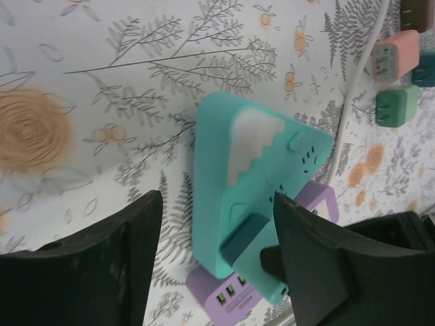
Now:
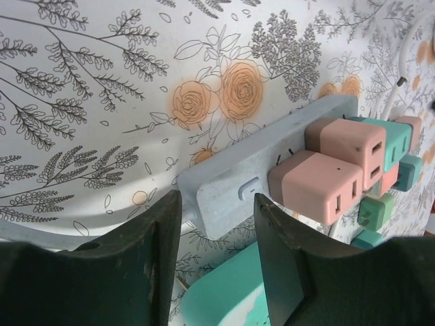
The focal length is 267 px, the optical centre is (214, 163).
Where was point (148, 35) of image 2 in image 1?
out of view
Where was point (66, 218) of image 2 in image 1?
out of view
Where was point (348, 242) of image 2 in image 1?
[367, 147]
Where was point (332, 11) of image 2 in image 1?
out of view
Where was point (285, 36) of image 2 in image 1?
out of view
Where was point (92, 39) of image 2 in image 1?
out of view
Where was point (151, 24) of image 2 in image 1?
out of view
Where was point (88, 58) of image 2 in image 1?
out of view
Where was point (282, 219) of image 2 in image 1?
on the gripper
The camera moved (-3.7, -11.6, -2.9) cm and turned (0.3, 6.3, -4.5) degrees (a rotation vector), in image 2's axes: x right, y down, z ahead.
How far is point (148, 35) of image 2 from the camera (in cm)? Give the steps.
In image 1: out of view, so can't triangulate
Depth ~ 13.8 cm
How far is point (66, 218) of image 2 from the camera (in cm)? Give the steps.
In image 1: out of view, so can't triangulate
Depth ~ 13.8 cm
